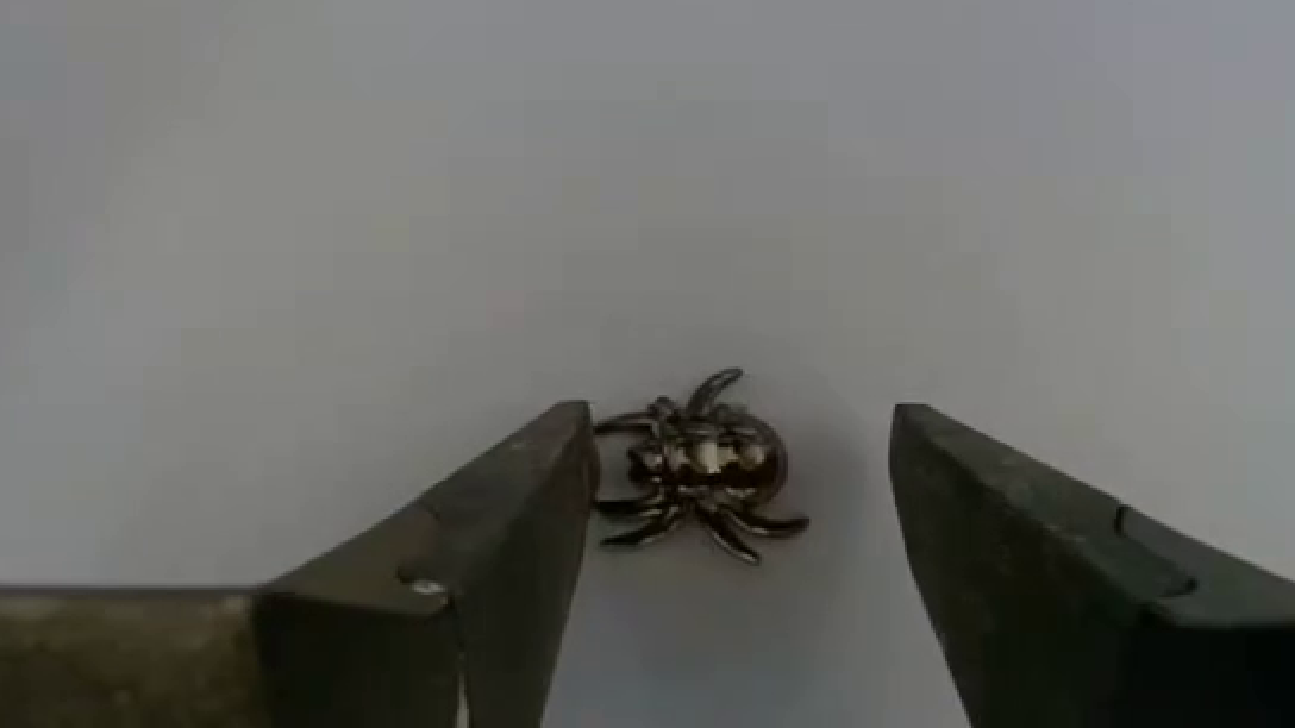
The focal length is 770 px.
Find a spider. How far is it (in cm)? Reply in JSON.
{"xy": [710, 453], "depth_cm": 10.2}
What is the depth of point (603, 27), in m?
0.12
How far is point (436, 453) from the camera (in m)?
0.10
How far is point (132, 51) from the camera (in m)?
0.11
